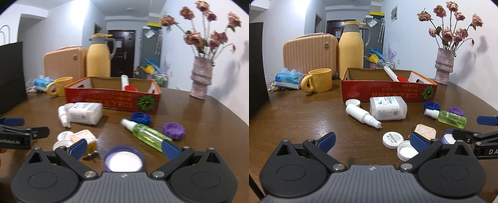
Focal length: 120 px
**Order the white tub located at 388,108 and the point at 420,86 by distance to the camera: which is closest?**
The white tub located at 388,108, I think.

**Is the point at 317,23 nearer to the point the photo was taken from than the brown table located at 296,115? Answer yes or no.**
No.

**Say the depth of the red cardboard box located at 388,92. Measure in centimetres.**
Somewhere near 35.2 cm.

